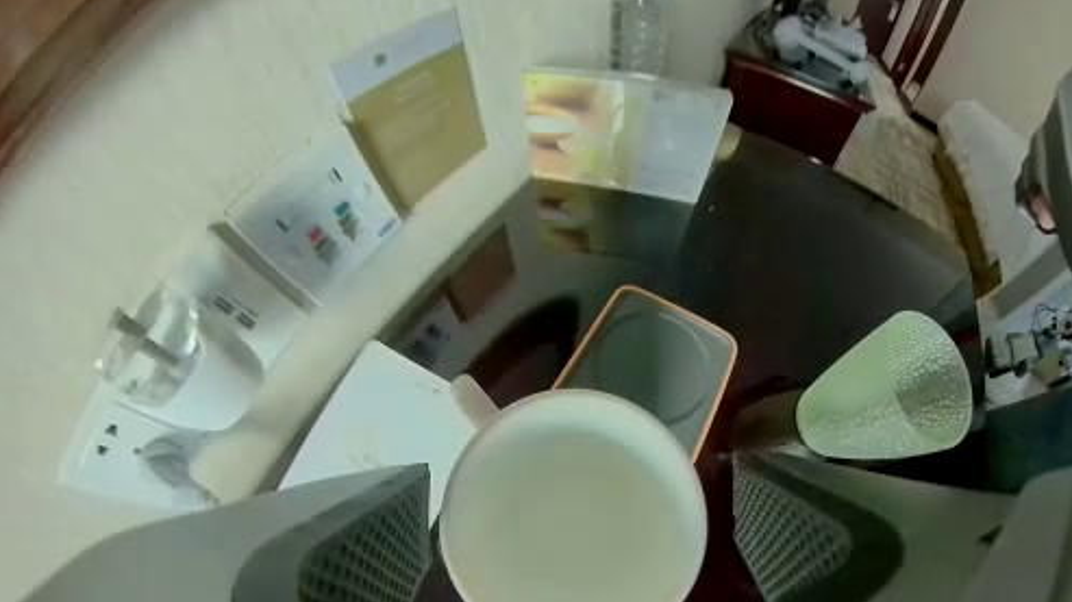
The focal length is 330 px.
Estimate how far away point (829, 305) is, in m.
0.256
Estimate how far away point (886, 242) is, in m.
0.299
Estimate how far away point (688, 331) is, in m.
0.222
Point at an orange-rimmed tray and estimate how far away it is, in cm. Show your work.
Location: (657, 348)
Endpoints: (587, 331), (721, 403)
Size in pixels = sqrt((721 - 587)^2 + (403 - 331)^2) = 152 px
True size: about 10.0 cm
Depth = focal length * true size / size in pixels = 330 * 10.0 / 152 = 21.7 cm
